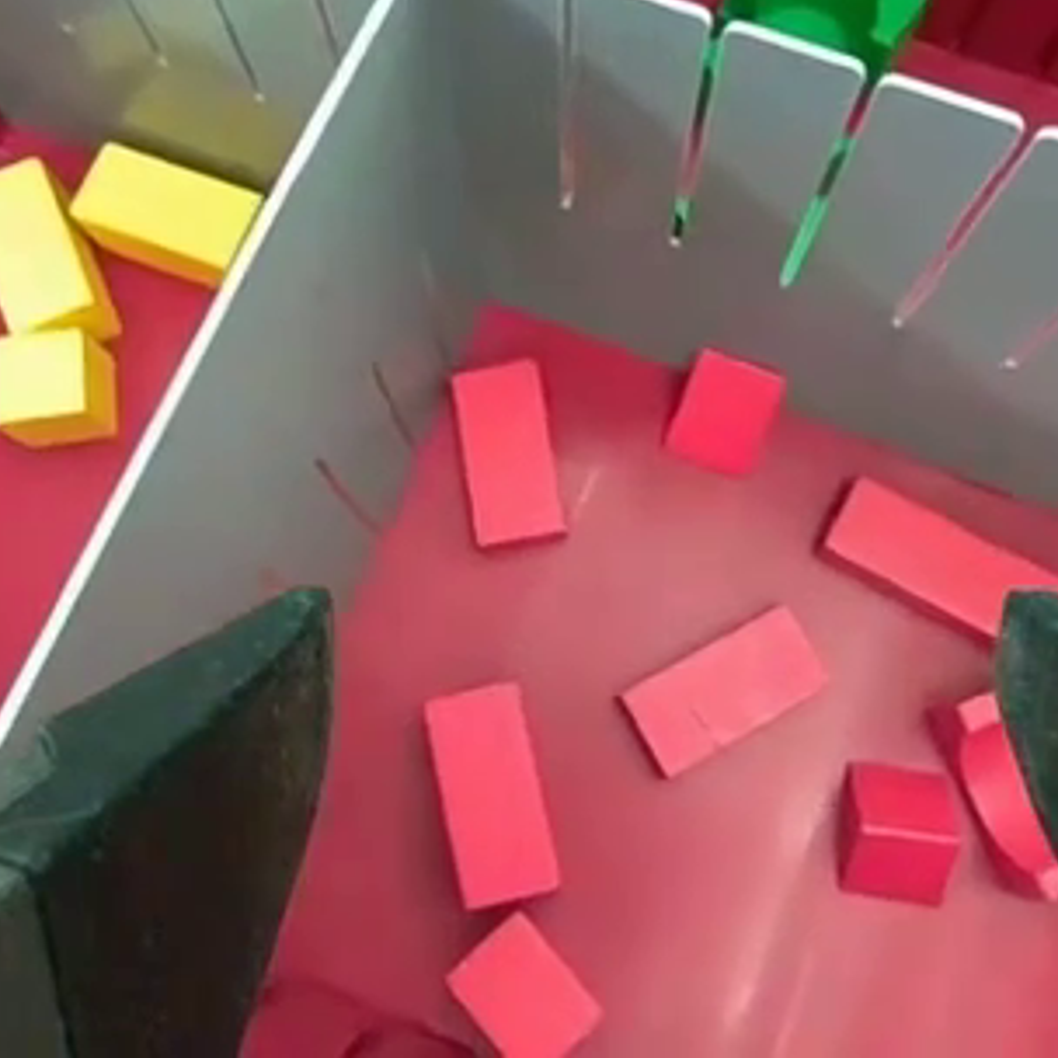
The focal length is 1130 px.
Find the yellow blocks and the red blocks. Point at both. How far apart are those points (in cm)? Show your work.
Yellow blocks: pixel (165, 207), depth ≈ 38.8 cm
Red blocks: pixel (729, 687), depth ≈ 35.5 cm
Offset in the image plane ≈ 24.7 cm
Depth offset = 38.8 - 35.5 = 3.3 cm
Straight-line distance = √(offset in the image plane² + depth offset²) = √(24.7² + 3.3²) = 24.9 cm
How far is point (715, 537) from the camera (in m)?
0.39
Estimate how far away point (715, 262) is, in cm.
31.7
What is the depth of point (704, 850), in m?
0.36
